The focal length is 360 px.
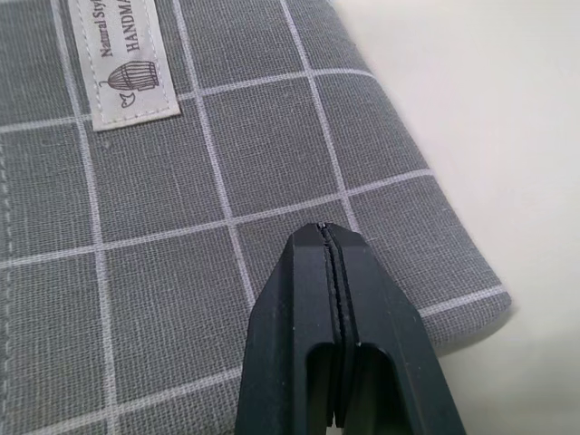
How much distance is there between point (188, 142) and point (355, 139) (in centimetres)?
5.2

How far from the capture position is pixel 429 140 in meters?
0.128

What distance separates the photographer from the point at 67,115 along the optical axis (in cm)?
10.5

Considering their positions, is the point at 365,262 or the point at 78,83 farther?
the point at 78,83

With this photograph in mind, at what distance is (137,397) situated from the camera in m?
0.081

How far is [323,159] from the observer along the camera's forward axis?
0.109 metres

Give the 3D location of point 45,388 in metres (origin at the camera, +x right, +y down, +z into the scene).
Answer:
(-0.055, 0.039, 0.081)

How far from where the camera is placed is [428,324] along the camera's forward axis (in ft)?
0.299

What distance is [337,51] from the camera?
0.405 ft

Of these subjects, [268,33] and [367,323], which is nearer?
[367,323]

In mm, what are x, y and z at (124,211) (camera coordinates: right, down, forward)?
(-45, -2, 99)

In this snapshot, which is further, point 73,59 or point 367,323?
point 73,59

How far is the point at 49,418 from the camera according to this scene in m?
0.079

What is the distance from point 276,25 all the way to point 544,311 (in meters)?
0.122

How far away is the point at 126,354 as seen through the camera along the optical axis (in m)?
0.085

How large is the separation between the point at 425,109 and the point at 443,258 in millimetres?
62

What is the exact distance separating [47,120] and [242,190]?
2.42 inches

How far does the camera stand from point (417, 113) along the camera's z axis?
0.433 ft

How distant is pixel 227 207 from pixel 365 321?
54 mm

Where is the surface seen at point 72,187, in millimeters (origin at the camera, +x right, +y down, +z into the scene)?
(-60, -8, 100)

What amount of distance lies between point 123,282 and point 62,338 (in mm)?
19
